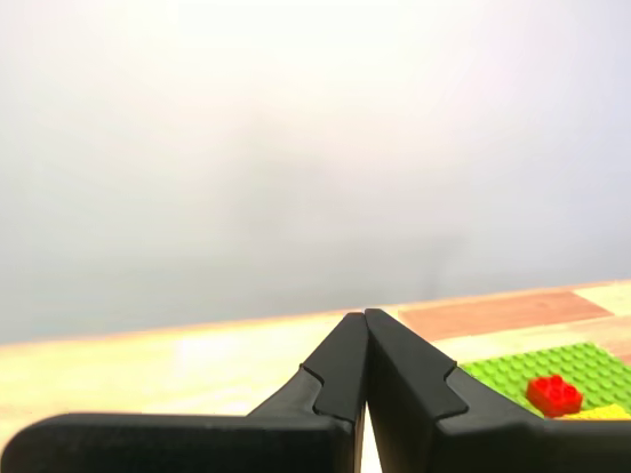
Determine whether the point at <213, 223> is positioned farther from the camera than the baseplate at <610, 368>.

yes

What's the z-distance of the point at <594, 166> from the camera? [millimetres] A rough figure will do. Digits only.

1233

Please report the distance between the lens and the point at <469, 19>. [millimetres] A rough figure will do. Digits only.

1010

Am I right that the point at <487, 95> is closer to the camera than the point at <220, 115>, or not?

no

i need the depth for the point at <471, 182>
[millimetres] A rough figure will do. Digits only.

1144

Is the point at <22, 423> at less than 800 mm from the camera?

yes

